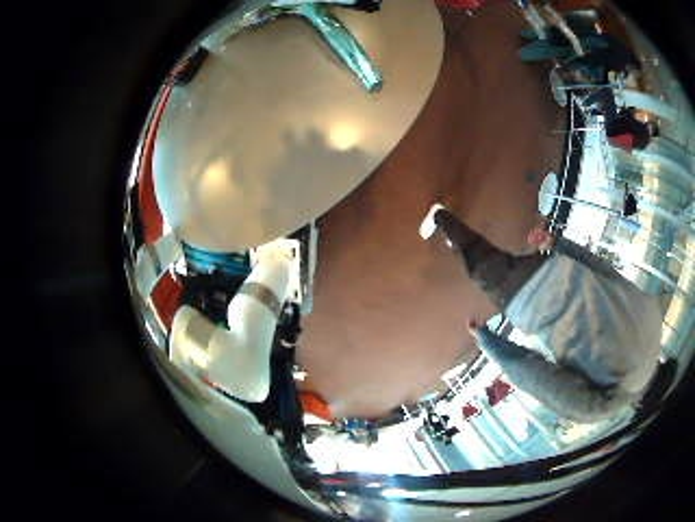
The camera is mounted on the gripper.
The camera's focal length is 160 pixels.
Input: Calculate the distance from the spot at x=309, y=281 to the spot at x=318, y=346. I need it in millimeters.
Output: They're about 1005 mm apart.
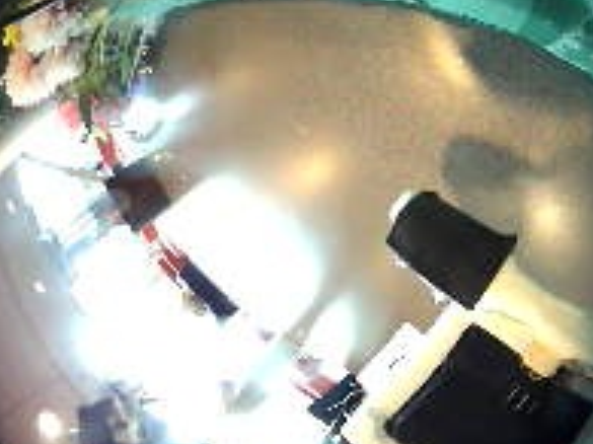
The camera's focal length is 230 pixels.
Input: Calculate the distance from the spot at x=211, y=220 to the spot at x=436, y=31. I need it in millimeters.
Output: They're about 299 mm apart.
